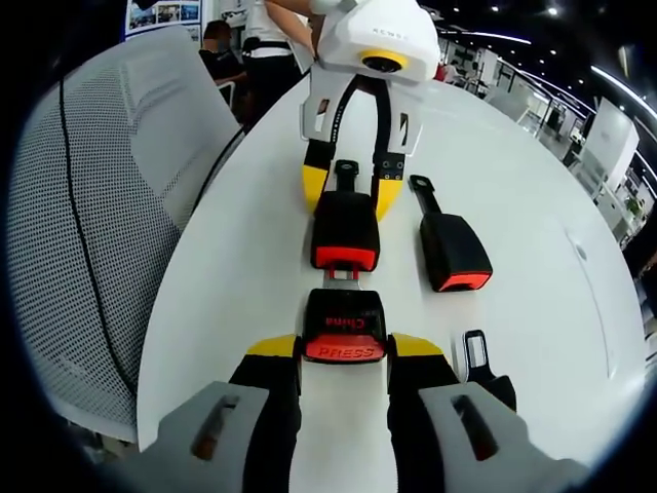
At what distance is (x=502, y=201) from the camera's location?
10.28 inches

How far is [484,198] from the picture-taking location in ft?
0.84

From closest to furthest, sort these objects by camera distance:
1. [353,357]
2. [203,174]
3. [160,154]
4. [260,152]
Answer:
1. [353,357]
2. [160,154]
3. [203,174]
4. [260,152]

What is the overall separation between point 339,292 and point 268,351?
62mm

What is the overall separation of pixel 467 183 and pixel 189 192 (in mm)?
386

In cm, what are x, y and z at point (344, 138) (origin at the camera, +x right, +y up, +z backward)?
(1.3, 17.3, -32.4)

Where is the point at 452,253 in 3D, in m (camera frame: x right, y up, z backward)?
(0.089, -0.006, -0.151)

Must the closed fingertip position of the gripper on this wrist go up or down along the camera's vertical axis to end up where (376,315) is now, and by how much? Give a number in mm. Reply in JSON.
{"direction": "up", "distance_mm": 20}

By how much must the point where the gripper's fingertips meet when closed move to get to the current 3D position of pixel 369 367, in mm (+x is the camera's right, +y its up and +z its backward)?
(17, -18, -1)

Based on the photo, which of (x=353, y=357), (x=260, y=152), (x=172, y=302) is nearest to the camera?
(x=353, y=357)

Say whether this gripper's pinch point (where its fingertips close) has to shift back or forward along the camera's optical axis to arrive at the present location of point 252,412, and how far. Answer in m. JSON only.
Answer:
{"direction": "back", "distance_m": 0.078}

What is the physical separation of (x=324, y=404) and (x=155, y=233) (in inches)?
8.83

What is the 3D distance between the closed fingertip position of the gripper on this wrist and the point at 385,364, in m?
0.03

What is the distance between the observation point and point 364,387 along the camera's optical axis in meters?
0.12

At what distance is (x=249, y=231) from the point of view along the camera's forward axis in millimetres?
190

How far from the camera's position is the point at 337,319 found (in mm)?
119

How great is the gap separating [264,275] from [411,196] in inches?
7.10

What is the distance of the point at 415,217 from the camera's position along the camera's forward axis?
21.7cm

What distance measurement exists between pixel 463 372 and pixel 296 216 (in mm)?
199

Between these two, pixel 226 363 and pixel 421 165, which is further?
pixel 421 165

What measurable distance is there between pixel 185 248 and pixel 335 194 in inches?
5.94

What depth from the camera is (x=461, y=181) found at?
276 millimetres

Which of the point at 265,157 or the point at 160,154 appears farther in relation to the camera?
the point at 265,157

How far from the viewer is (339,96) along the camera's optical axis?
13.8 centimetres

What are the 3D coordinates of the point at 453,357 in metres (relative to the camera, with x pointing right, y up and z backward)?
(0.087, -0.084, -0.129)

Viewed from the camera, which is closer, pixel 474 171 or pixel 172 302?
pixel 172 302

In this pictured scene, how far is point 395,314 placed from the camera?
5.92 inches
